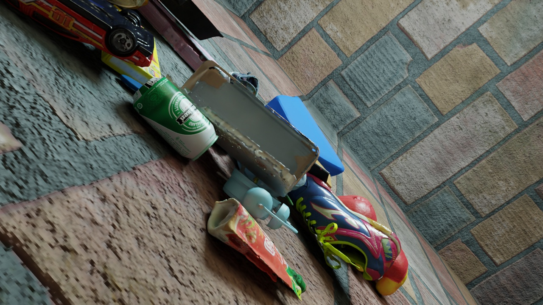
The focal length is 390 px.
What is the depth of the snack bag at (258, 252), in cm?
43.6
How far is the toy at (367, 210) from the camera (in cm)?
78.2
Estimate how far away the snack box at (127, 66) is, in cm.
54.1
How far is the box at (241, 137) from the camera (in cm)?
53.2
